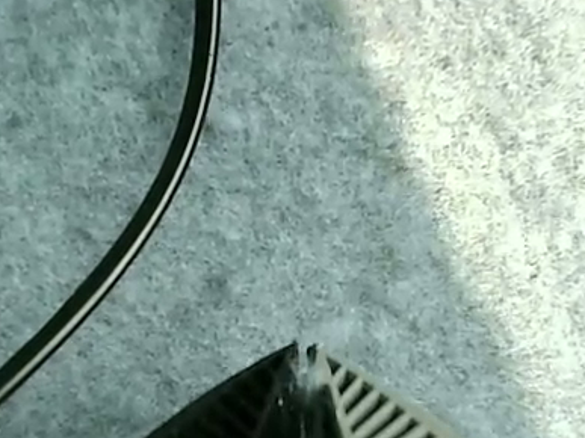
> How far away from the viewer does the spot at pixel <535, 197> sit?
About 15.4 cm.
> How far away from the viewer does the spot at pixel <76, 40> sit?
About 13.6 cm.
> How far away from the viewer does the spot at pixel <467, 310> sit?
About 15.9 cm.
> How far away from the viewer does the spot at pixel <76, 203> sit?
About 14.2 cm.
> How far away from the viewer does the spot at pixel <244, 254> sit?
About 14.9 cm.
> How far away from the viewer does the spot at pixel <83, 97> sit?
About 13.8 cm.
